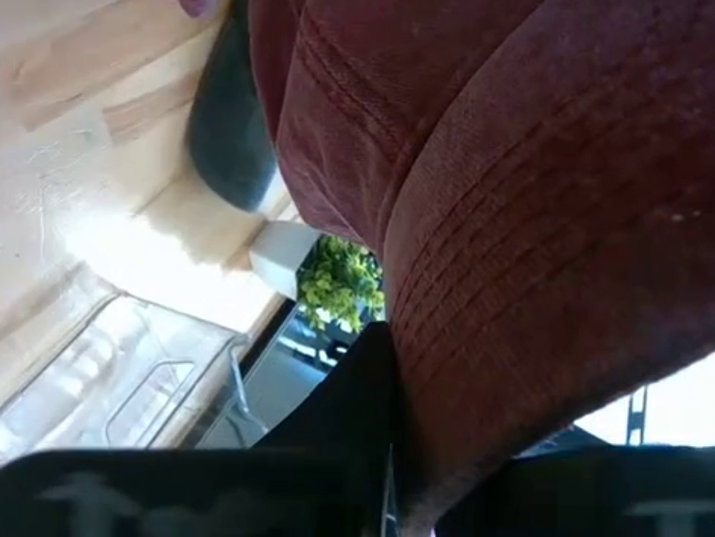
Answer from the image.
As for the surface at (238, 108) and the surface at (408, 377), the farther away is the surface at (238, 108).
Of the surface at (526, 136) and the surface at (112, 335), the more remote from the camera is the surface at (112, 335).
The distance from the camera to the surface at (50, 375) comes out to 350 mm.
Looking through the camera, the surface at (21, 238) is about 284 mm away.
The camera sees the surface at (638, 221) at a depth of 64 mm.
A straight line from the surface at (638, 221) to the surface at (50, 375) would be 393 mm long.
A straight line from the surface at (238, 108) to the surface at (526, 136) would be 356 mm long.
